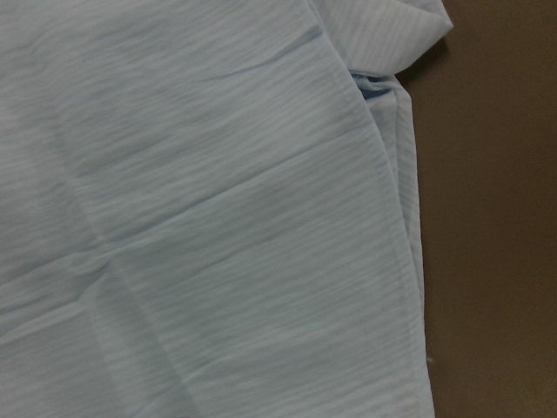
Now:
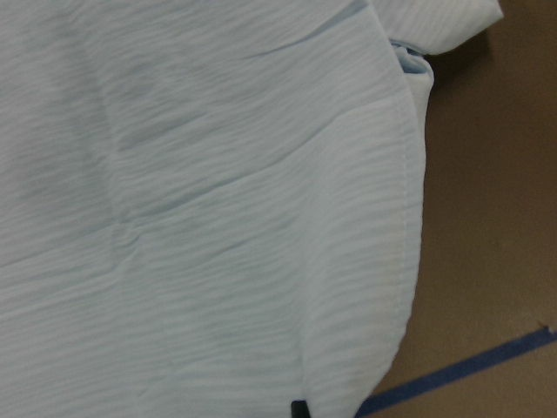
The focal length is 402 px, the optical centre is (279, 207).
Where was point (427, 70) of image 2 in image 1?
moved
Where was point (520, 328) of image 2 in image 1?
out of view
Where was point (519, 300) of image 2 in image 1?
out of view
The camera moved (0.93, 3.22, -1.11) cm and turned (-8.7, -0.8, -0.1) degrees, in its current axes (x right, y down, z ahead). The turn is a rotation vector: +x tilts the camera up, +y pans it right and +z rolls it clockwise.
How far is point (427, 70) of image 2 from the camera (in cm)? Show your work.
In image 1: it moved, so can't triangulate
Depth by eye ≈ 20.3 cm
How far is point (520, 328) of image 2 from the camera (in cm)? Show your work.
In image 1: out of view, so can't triangulate
Depth by eye ≈ 21.5 cm
